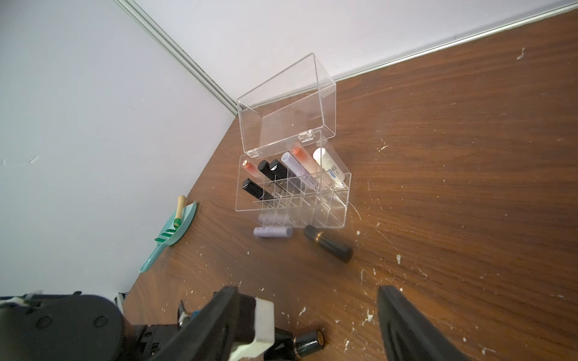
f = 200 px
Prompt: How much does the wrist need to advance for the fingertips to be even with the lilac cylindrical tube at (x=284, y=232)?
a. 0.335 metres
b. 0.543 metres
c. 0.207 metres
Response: c

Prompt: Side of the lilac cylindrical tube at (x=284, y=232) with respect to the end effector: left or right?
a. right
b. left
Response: b

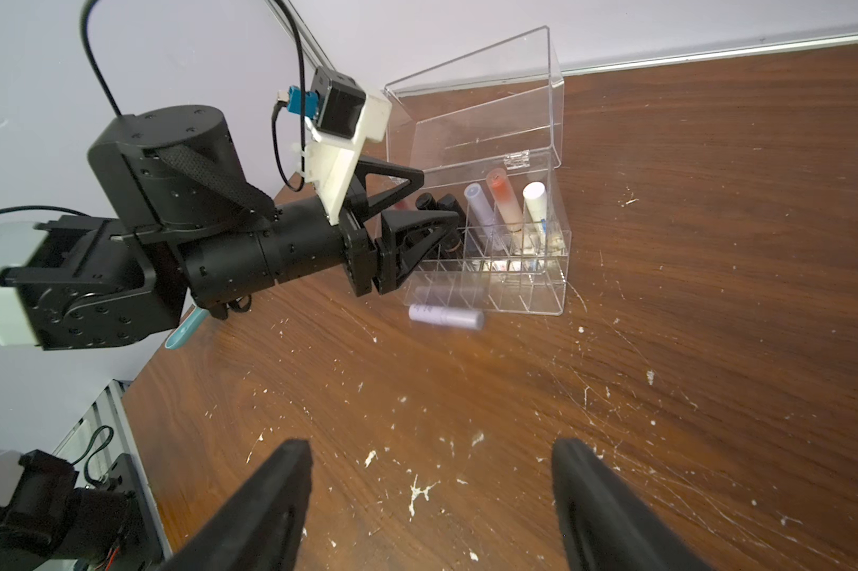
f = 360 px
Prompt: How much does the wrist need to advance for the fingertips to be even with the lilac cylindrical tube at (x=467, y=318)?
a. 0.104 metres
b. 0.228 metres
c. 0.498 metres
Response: b

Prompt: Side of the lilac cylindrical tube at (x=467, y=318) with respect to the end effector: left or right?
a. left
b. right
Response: b

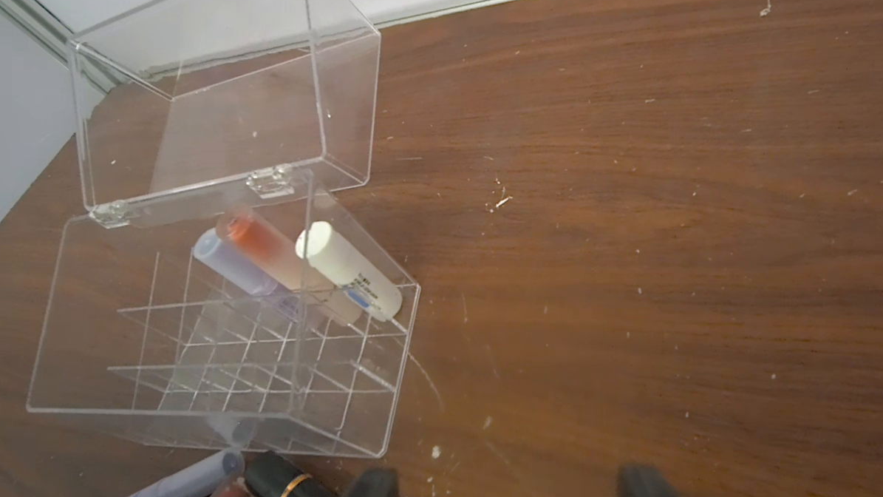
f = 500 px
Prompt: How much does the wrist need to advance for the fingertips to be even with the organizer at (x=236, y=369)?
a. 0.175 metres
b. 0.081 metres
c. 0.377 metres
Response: a

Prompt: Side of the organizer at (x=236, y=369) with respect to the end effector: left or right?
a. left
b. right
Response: a

